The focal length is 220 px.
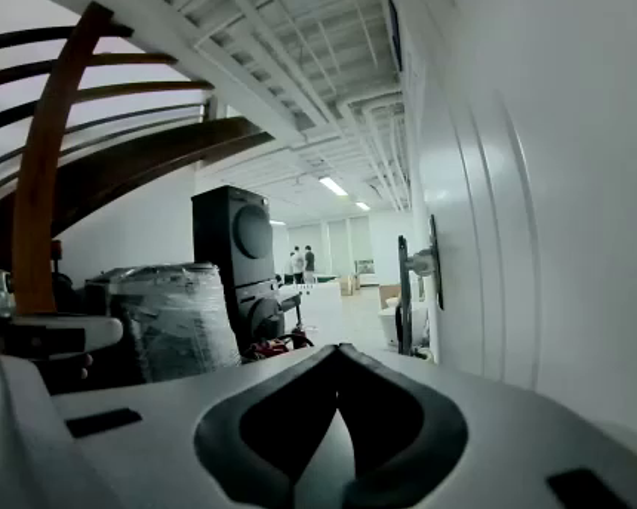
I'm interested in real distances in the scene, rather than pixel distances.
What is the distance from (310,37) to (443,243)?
164.2 centimetres

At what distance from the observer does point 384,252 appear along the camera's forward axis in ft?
18.09

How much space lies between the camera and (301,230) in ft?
20.41

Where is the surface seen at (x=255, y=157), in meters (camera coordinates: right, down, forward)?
(-0.798, -1.190, 2.602)

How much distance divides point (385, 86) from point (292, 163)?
1978 millimetres

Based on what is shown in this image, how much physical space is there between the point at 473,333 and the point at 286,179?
3.88m

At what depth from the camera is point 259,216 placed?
2.03 m

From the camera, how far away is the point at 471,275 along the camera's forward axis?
33.2 centimetres

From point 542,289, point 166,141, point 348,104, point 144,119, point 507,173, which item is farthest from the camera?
point 144,119

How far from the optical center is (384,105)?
155.7cm

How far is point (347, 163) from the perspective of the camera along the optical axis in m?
3.43

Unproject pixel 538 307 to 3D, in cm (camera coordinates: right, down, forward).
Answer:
(17.8, 4.8, 13.5)

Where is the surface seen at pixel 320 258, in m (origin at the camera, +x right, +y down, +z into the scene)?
(0.056, 0.104, 6.063)

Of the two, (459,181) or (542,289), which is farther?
(459,181)

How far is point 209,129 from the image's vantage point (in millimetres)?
1394

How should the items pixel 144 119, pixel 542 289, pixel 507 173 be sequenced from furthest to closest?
pixel 144 119 > pixel 507 173 > pixel 542 289

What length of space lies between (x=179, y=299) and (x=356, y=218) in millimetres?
5112

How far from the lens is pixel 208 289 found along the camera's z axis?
4.030 feet

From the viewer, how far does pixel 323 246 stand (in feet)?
19.77

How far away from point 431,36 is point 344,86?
184.4cm

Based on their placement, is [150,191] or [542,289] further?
[150,191]

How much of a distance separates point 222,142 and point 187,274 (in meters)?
1.04

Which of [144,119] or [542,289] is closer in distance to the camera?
[542,289]
